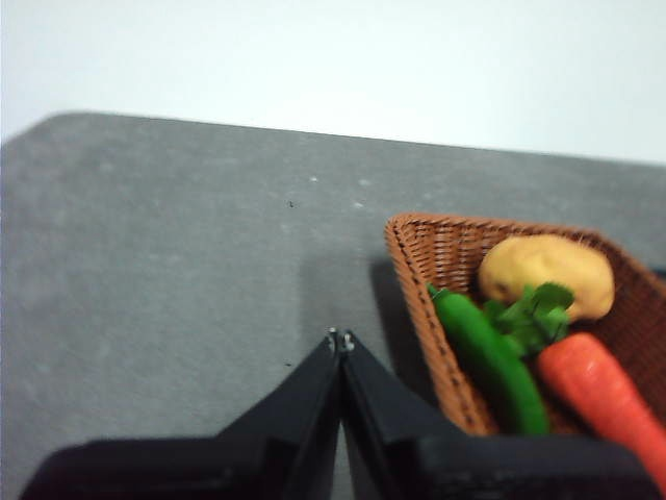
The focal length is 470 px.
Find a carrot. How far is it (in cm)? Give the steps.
Pixel: (604, 391)
Edge pixels: (597, 432), (637, 392)
Size in the image = √((637 - 597)² + (432 - 392)²) = 57 px
True size ≈ 3.3 cm
Distance = focal length × true size / size in the image = 470 × 3.3 / 57 = 27.2 cm
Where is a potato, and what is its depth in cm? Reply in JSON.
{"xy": [546, 273], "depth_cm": 33.0}
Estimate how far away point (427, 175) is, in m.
0.645
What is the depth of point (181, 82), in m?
0.675
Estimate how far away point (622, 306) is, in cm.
34.9
